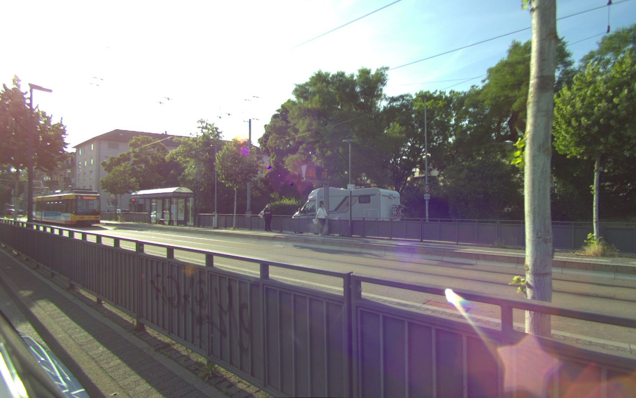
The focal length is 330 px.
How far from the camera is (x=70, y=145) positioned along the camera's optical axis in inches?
543

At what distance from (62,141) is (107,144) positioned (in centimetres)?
6403

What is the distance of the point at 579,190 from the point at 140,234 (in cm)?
2733

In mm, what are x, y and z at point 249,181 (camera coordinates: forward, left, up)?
(21264, 4099, 1047)

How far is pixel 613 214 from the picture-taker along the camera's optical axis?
794 inches

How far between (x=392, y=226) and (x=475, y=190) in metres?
7.66

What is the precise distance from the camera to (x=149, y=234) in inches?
860

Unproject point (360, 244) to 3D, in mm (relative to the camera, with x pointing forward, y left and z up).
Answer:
(12369, -1778, -1706)

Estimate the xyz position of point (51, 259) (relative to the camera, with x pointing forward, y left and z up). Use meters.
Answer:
(6.32, 5.00, -1.15)

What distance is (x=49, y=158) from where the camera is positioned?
13.5 m

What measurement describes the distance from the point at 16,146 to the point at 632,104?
20.4 metres

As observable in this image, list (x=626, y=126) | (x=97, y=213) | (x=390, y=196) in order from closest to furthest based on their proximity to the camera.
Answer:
(x=626, y=126)
(x=390, y=196)
(x=97, y=213)

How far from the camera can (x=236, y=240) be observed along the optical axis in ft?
56.8

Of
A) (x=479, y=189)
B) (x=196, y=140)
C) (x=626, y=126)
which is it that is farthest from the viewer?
(x=196, y=140)

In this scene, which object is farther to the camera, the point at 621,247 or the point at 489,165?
the point at 489,165

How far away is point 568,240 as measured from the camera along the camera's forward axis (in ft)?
34.4

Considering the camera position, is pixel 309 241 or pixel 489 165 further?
pixel 489 165

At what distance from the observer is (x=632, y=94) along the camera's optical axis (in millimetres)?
8857

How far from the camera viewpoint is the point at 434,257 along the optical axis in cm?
1040

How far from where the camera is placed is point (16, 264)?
8022mm

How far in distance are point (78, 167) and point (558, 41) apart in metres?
93.0

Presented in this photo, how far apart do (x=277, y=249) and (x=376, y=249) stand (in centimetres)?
403

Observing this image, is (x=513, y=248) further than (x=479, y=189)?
No
